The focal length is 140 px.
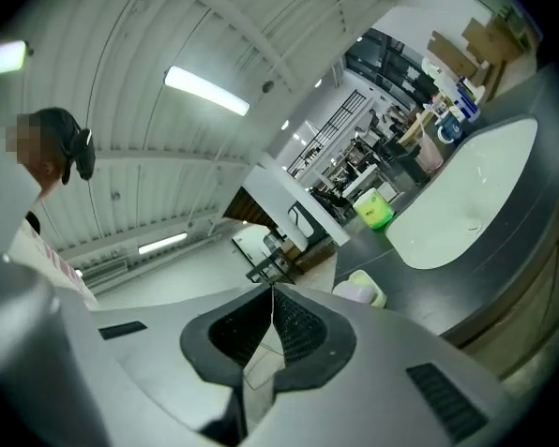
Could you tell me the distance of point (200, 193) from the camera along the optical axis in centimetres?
260.2

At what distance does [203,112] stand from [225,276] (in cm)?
459.1

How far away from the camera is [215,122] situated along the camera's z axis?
1.71m

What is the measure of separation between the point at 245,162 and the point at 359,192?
236.5cm

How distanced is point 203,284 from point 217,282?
1.415ft

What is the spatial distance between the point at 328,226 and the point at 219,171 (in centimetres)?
246.2

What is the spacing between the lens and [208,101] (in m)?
1.35

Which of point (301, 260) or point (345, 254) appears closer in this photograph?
point (345, 254)

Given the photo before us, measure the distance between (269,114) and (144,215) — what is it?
3.06 metres

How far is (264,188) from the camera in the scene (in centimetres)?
369.8

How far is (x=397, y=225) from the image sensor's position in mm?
325

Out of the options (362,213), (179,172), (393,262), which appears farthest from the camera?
(179,172)

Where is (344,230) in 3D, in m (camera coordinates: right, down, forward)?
(1.257, 0.153, 2.614)

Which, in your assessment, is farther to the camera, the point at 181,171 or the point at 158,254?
the point at 158,254

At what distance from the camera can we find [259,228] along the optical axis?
5374 mm

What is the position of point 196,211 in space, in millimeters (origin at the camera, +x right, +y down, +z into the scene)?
(-2083, -290, 3227)

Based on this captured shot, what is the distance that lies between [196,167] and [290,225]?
234.3 cm

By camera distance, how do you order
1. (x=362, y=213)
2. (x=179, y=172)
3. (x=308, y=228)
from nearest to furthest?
(x=362, y=213) < (x=179, y=172) < (x=308, y=228)

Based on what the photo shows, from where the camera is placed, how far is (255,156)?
2.79 m

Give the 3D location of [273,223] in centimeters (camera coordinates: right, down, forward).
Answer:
(-22.8, 0.1, 530.7)

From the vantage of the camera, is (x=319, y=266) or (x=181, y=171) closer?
(x=181, y=171)

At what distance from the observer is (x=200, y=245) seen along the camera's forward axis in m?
4.62

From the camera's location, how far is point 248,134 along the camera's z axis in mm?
2427
